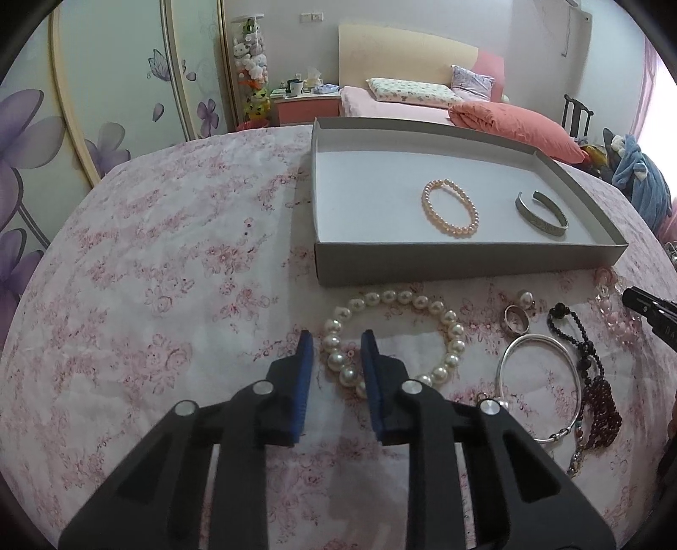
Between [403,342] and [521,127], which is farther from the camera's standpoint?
[521,127]

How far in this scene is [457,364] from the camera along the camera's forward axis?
119mm

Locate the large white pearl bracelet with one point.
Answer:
[449,322]

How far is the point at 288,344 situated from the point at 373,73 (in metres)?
2.18

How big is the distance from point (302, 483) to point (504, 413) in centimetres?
8.6

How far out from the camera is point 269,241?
17.4cm

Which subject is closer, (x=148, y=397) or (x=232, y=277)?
(x=148, y=397)

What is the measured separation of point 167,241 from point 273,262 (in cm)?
9.9

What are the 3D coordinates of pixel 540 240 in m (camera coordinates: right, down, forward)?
(0.182, -0.032, 0.180)

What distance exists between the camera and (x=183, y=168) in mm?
260

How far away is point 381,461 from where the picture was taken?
3.61 inches

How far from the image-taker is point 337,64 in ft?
5.03

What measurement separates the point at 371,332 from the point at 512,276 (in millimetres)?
118

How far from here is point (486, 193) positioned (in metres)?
0.22

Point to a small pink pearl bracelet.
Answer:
(451,207)

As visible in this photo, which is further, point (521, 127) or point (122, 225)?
point (521, 127)

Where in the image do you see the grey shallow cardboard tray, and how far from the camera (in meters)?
(466, 265), 0.141 meters

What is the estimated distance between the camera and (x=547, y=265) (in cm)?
14.8

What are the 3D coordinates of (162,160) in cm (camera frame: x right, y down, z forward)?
(-25.4, -16.7, 28.7)

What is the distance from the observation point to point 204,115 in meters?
1.26
